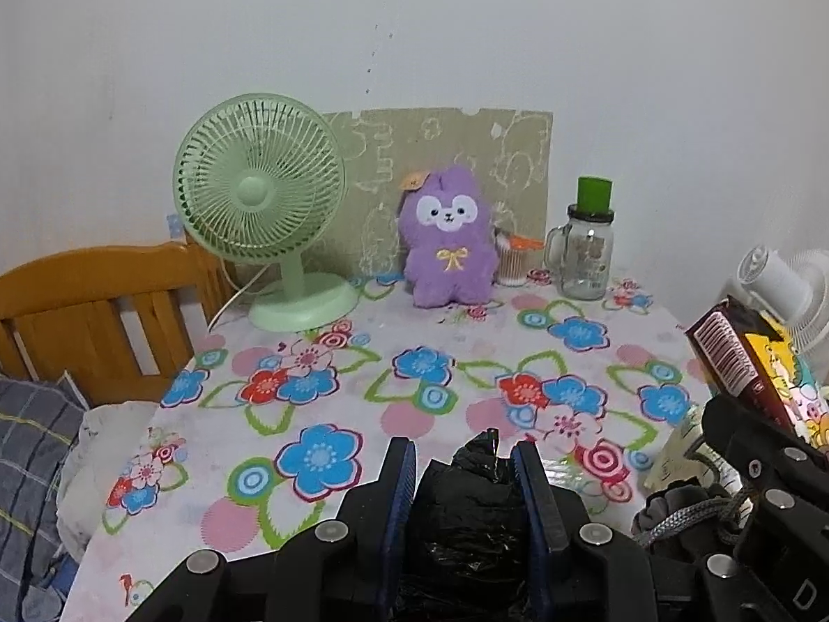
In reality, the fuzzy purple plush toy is 13 cm wide.
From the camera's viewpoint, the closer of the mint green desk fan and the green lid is the mint green desk fan.
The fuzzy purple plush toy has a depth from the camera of 61 cm.
